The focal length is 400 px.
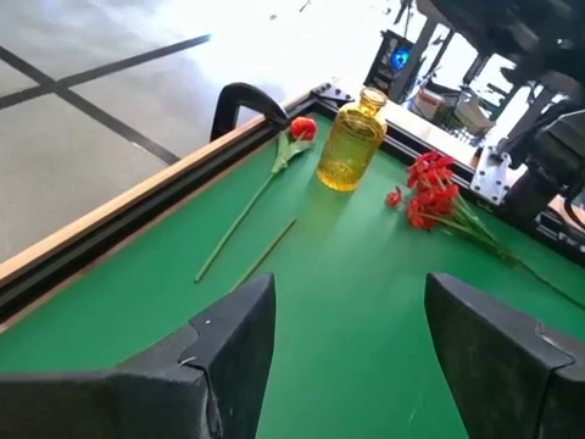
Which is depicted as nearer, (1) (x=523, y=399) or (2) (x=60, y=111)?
(1) (x=523, y=399)

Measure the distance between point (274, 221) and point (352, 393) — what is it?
7.85 inches

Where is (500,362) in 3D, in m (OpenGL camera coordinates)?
(0.037, -0.026, -0.068)

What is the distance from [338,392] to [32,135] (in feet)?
5.704

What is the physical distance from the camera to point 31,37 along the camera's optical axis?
2.108 m

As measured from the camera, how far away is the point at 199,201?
1.427 ft

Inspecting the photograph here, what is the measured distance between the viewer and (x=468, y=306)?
8.0cm

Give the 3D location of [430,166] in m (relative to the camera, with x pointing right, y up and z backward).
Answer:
(0.188, 0.072, -0.525)

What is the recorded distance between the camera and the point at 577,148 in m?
0.486

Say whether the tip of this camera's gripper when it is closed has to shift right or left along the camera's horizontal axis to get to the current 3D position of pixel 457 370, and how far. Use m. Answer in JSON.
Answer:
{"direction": "right", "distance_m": 0.020}

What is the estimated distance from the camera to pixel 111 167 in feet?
5.299

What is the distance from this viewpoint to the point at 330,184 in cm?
51.9

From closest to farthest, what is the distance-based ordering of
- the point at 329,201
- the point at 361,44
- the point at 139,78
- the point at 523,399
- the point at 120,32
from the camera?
the point at 523,399 → the point at 329,201 → the point at 139,78 → the point at 120,32 → the point at 361,44

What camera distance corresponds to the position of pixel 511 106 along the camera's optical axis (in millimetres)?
2637

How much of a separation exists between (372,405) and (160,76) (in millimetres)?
2242

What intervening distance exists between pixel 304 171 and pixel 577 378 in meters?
0.483

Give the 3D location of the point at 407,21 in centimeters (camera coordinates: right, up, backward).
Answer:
(77.0, 132.0, -259.0)

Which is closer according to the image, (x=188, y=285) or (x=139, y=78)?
(x=188, y=285)

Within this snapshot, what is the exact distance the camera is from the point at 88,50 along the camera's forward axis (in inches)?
85.60

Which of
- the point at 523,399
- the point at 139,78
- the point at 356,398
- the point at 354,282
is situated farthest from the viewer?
the point at 139,78

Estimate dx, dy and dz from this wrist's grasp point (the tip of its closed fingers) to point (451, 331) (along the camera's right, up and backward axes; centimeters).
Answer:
(2.0, -0.5, 2.1)

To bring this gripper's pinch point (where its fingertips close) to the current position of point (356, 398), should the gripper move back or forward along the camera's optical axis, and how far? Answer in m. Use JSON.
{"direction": "forward", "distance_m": 0.219}

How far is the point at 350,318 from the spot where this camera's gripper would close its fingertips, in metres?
0.288

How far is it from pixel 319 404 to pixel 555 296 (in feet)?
1.223

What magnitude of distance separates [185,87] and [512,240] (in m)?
2.020

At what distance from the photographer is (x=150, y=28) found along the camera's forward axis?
255.6cm

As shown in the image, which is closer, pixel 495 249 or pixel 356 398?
pixel 356 398
